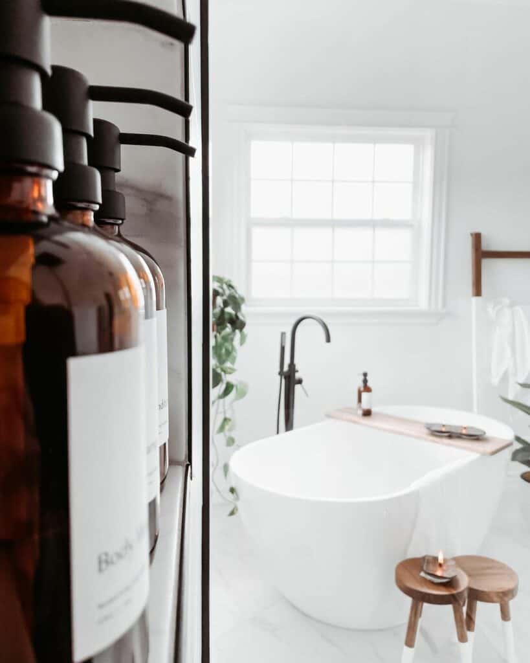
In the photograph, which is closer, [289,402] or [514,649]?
[514,649]

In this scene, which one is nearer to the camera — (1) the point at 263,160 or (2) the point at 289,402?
(2) the point at 289,402

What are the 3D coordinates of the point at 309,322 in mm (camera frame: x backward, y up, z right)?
(-3107, 48, 247)

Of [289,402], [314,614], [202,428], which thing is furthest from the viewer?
[289,402]

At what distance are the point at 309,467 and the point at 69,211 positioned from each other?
253 centimetres

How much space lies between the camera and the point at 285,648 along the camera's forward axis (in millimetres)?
1879

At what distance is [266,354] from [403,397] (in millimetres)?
849

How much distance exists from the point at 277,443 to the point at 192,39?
7.93ft

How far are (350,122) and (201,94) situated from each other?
104 inches

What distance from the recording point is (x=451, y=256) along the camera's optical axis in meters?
3.21

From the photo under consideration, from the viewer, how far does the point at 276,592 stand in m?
2.24

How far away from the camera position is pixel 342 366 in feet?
10.5

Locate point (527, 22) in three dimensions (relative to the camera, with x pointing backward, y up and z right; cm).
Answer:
(-308, 169, 144)

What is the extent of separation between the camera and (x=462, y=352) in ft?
10.7

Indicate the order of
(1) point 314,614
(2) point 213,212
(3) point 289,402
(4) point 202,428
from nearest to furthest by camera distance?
(4) point 202,428, (1) point 314,614, (3) point 289,402, (2) point 213,212

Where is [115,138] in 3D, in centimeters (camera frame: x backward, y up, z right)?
(-33, 11, -9)

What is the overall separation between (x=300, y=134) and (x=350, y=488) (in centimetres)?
191

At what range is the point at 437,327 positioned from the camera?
10.6ft

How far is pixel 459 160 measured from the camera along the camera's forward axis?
3162 mm

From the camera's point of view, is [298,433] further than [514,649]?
Yes

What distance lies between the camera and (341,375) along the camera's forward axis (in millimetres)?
3199

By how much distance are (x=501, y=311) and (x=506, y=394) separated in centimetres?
50

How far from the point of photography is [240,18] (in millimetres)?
2902
